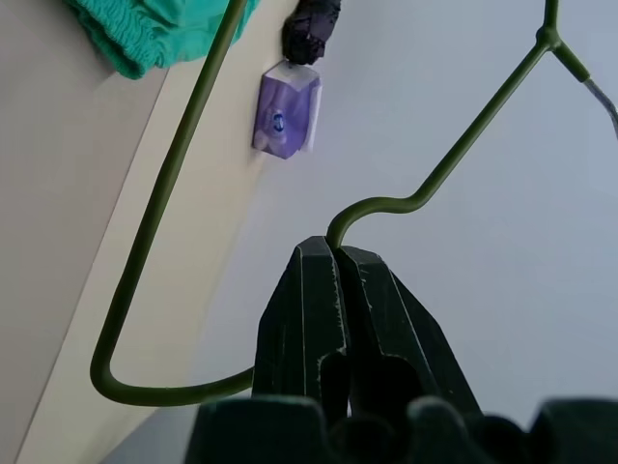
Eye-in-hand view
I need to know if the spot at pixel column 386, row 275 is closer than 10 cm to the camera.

yes

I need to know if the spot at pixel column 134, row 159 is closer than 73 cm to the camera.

yes

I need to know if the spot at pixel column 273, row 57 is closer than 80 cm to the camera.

yes

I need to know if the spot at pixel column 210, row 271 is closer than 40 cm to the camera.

no

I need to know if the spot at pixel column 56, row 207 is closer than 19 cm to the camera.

no

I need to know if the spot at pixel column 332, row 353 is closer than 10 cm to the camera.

yes

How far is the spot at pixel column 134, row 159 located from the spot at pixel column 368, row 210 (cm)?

27.3

